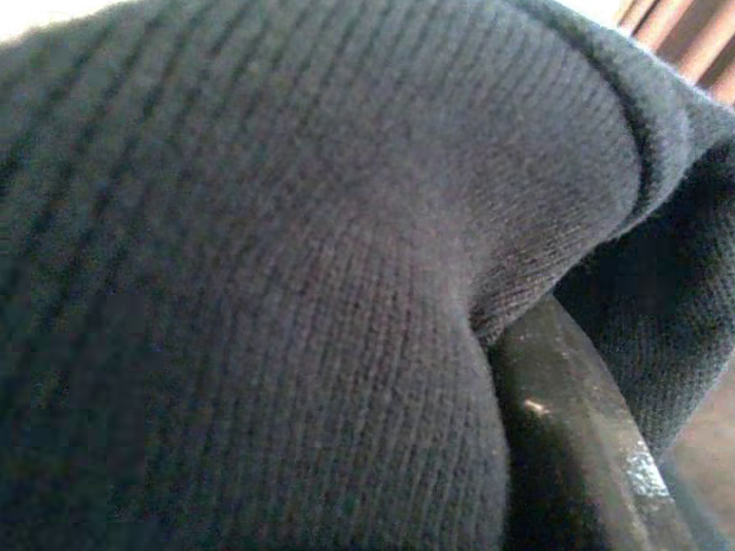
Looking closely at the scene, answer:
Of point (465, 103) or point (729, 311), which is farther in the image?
point (729, 311)

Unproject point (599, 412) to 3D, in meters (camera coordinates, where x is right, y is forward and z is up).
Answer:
(0.029, 0.060, -0.017)

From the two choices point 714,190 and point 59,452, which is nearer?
point 59,452

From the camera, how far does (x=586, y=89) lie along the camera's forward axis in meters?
0.059

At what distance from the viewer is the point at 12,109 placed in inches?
2.11

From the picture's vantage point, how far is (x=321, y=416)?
0.178ft

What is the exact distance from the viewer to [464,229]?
0.198ft

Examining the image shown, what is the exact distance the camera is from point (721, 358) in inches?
3.17

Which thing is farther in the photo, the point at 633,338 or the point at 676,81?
the point at 633,338

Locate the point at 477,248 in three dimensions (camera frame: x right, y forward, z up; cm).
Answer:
(1.4, 6.2, 0.4)

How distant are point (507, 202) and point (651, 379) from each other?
0.155 ft

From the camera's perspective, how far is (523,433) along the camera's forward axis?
0.060m

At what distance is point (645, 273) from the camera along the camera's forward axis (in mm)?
85

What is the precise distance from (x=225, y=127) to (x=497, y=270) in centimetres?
3.9

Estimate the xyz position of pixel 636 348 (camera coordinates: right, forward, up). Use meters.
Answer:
(0.048, 0.085, -0.013)

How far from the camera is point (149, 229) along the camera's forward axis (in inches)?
2.22

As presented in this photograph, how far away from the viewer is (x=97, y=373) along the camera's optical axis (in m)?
0.055

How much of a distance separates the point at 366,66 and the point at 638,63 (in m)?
0.034

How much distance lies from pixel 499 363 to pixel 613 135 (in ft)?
0.108

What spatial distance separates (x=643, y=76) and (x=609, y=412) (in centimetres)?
4.3
